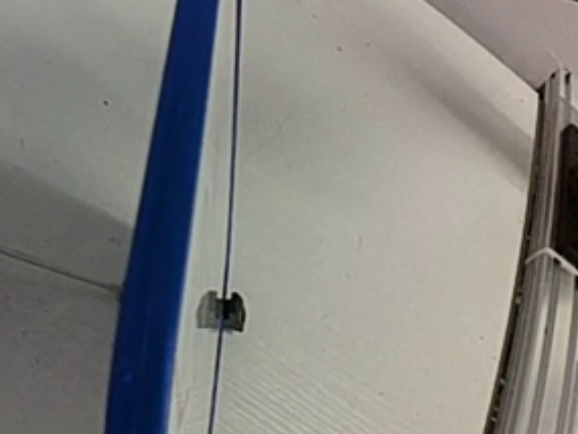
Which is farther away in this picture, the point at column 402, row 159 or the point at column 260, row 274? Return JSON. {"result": "point at column 402, row 159"}
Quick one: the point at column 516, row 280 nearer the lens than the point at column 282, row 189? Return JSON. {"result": false}
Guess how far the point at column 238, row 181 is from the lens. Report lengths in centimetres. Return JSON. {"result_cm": 47.7}
